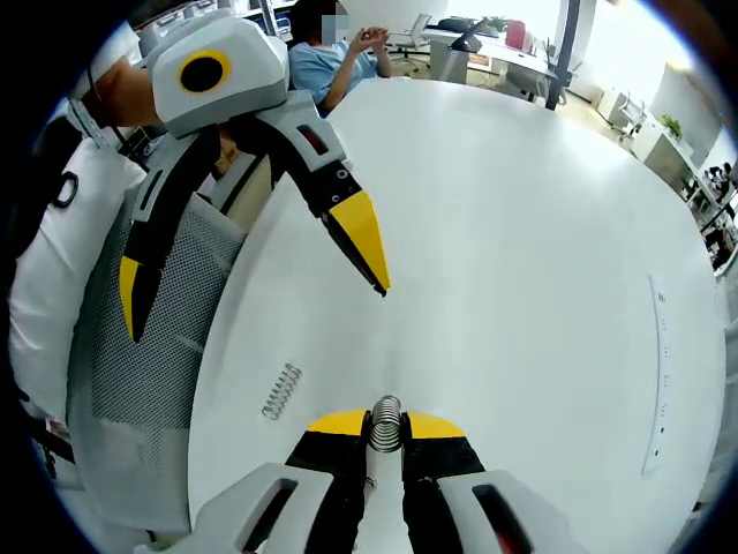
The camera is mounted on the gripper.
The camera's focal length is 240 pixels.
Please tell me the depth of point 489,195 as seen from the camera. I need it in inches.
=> 10.1 inches.
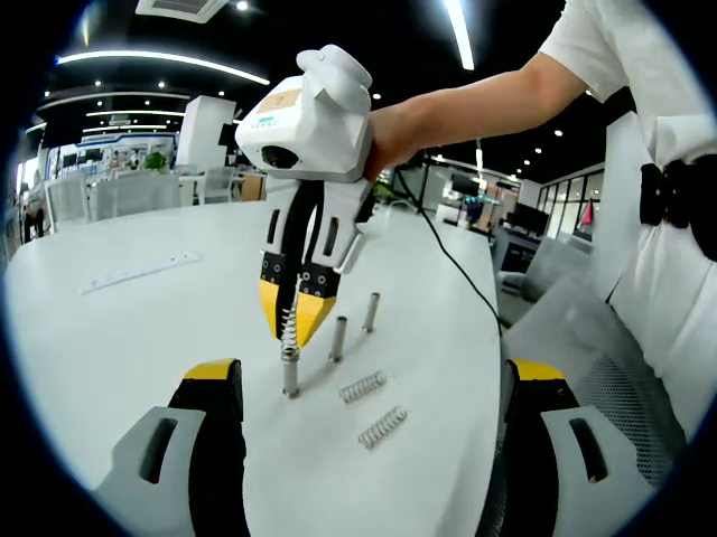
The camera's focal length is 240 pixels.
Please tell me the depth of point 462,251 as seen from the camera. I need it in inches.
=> 38.1 inches.
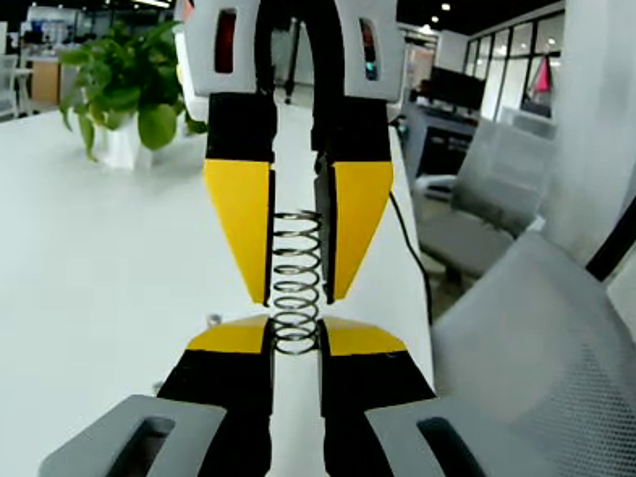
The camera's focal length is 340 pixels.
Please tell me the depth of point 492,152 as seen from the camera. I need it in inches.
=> 59.5 inches.
